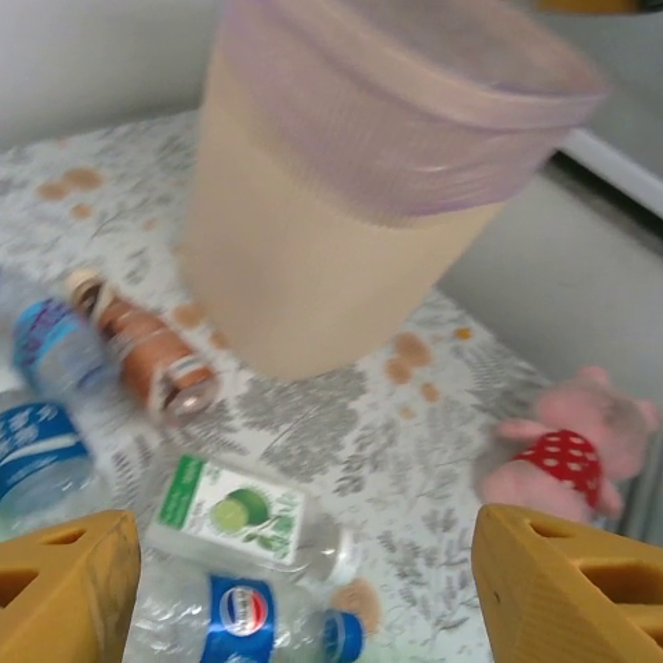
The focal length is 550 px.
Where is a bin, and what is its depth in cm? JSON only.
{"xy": [315, 235], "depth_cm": 37.0}
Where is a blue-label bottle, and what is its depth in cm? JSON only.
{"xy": [235, 615], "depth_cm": 30.3}
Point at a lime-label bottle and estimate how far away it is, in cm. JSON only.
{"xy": [239, 514], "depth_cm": 36.2}
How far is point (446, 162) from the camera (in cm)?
32.0
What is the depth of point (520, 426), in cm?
52.3
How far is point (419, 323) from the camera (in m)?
0.625
